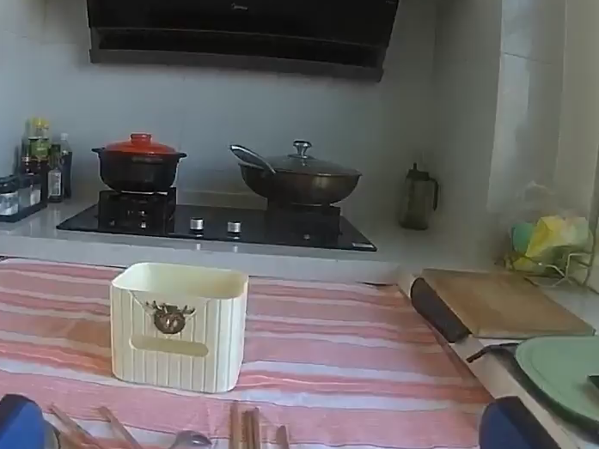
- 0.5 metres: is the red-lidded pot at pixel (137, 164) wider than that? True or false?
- False.
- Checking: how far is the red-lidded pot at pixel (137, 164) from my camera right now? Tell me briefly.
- Around 1.30 metres.
